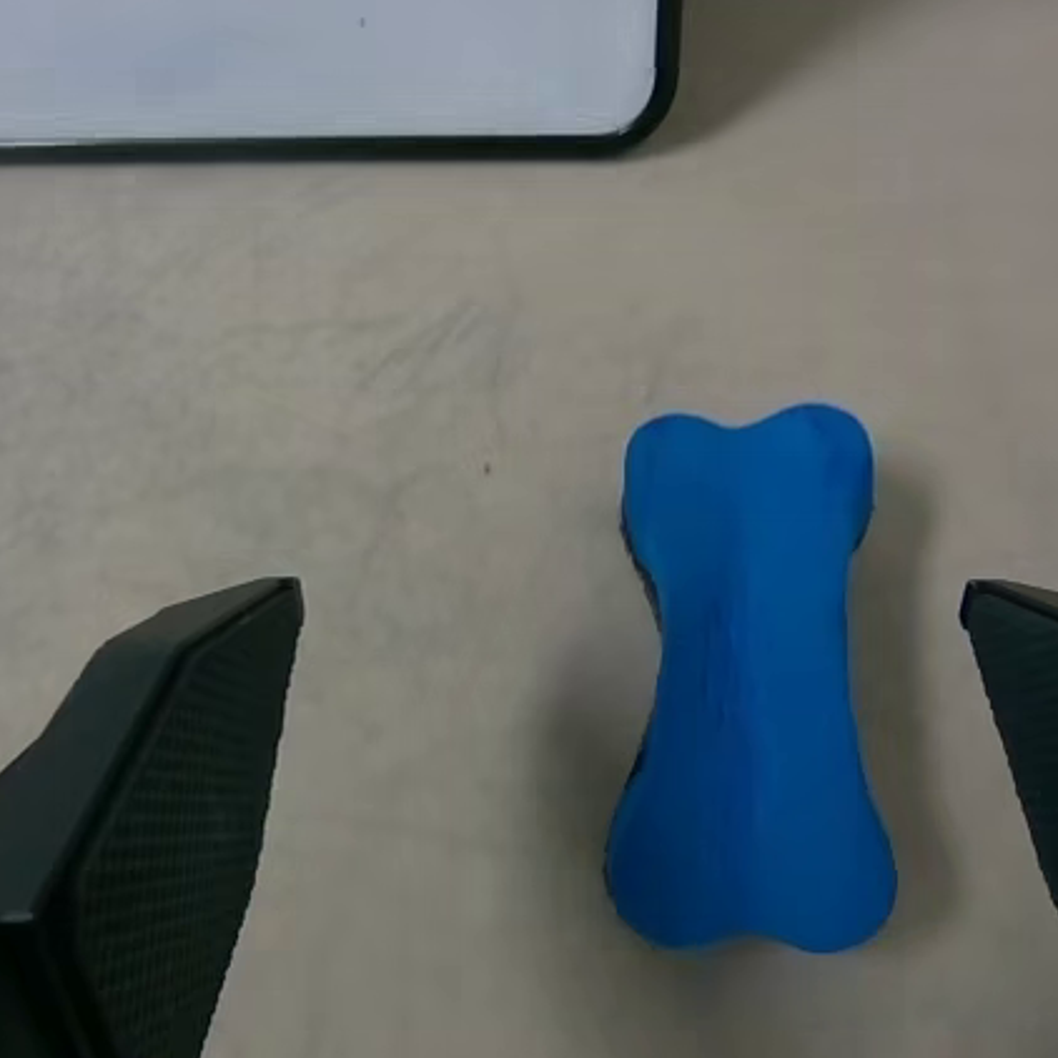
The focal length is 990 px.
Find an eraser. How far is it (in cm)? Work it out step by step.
Location: (748, 673)
Endpoints: (752, 422), (752, 936)
Size in the image = 936 - 422 = 514 px
True size ≈ 6.7 cm
Depth = focal length · true size / size in the image = 990 · 6.7 / 514 = 12.9 cm
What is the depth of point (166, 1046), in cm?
6.7
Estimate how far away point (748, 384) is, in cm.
16.3
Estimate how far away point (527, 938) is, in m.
0.124
